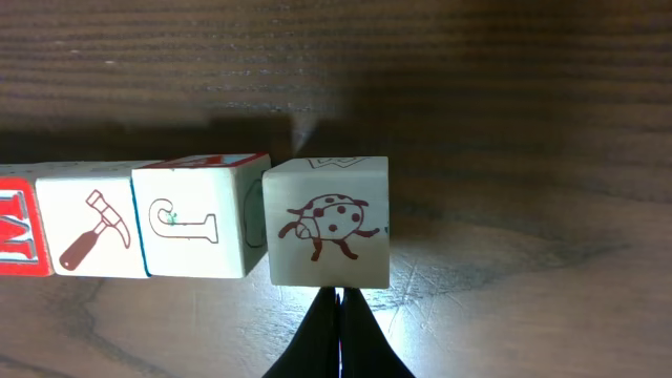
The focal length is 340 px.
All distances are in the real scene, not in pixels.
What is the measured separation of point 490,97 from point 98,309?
165 mm

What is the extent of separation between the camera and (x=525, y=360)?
0.373ft

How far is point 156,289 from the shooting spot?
13.1cm

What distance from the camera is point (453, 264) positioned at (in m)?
0.111

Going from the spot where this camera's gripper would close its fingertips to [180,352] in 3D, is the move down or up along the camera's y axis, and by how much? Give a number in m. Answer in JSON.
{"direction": "down", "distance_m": 0.031}

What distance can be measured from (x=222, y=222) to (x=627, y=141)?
0.373 feet

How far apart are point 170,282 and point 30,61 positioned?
0.302 ft

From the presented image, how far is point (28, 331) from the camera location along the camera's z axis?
0.146 meters

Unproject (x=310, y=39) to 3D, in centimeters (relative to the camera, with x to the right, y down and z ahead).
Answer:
(-0.7, -4.5, 10.2)

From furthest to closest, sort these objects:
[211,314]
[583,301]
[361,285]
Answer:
[211,314]
[583,301]
[361,285]

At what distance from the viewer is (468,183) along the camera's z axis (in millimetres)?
104

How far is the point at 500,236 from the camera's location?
0.349 ft

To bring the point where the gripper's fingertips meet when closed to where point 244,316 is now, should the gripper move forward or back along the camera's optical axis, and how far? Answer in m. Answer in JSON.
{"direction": "forward", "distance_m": 0.033}

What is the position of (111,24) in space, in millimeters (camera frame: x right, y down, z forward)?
(-73, -53, 111)

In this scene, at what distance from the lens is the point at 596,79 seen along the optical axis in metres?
0.093

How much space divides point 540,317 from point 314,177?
0.090 m

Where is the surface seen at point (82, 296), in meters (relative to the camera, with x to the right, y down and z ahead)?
(-0.102, 0.044, 0.137)

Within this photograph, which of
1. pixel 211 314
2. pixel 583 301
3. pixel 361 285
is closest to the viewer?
pixel 361 285

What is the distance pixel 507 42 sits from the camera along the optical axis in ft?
0.310

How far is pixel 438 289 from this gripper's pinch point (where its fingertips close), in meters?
0.040

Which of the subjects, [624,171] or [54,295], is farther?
[54,295]

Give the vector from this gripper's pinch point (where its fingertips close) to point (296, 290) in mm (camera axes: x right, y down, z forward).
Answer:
(-13, 2, 27)

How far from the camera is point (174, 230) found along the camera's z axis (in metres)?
0.089

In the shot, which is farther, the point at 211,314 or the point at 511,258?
the point at 211,314

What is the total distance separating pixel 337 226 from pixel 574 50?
8.1cm

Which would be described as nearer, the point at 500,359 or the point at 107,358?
the point at 500,359
